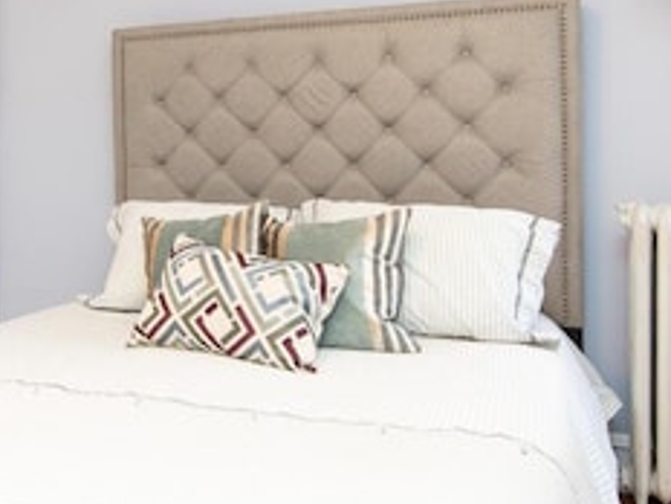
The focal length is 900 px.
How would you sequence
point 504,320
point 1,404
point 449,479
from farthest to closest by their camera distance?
point 504,320, point 1,404, point 449,479

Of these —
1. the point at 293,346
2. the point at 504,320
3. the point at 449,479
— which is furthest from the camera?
the point at 504,320

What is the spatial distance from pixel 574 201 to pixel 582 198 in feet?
0.26

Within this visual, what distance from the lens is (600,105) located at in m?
3.00

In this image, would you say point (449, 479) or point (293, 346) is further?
point (293, 346)

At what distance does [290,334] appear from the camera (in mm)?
2054

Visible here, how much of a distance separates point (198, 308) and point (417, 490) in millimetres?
943

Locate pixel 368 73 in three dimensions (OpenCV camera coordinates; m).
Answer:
(0.09, -0.59, 3.00)

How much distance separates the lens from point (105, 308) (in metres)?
2.68

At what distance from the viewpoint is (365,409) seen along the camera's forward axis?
175 centimetres

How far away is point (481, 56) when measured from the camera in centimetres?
291

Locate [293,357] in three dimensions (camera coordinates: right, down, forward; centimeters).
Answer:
(-10, 23, 203)

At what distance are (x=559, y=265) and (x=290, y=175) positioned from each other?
889mm

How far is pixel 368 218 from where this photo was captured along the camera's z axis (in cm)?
244

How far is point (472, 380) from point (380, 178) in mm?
1142

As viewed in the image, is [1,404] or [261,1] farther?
[261,1]

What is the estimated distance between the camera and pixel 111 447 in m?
1.42

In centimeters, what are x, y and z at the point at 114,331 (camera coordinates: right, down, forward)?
(-60, 22, 238)

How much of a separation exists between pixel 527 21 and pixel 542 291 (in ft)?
2.70

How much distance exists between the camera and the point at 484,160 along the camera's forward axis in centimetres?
294

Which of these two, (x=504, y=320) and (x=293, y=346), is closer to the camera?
(x=293, y=346)

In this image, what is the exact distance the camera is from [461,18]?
2.91 meters

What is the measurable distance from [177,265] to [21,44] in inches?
68.7
